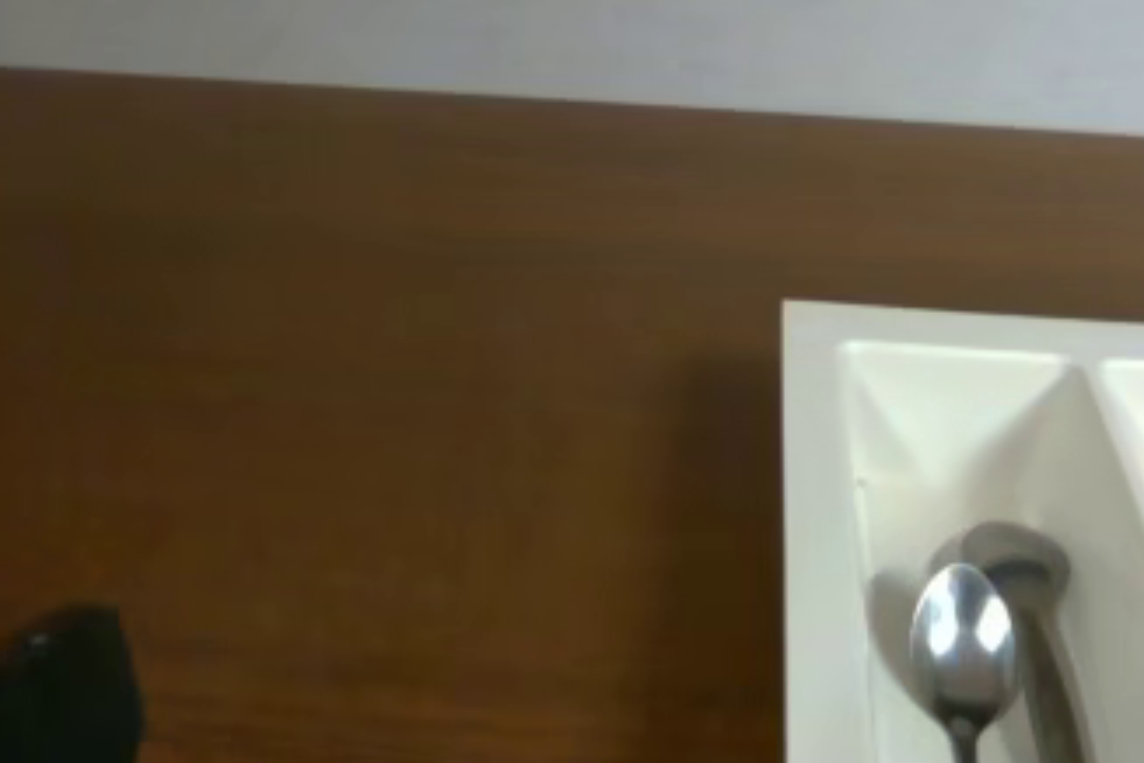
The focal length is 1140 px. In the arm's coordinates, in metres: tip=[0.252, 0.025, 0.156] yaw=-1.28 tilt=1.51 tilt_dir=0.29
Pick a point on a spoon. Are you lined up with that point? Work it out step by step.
Spoon: at (963, 621)
Going straight down, the gripper lands: below the image
Error right in the image ≈ 0.077 m
Error up in the image ≈ 0.141 m
Image right, in the arm's axes = (cos(yaw), sin(yaw)) = (cos(-1.28), sin(-1.28)) = (0.287, -0.958)
Image up, in the arm's axes = (-sin(yaw), cos(yaw)) = (0.958, 0.287)
Move = error right * image right + error up * image up = 0.077 * (0.287, -0.958) + 0.141 * (0.958, 0.287) = (0.157, -0.033) m
Target = tip + move = (0.252, 0.025) + (0.157, -0.033) = (0.409, -0.008) m
Length of the move = sqrt(0.157^2 + (-0.033)^2) = 0.160 m
Lined up (within 0.02 m)? 0.160 >= 0.02, so no
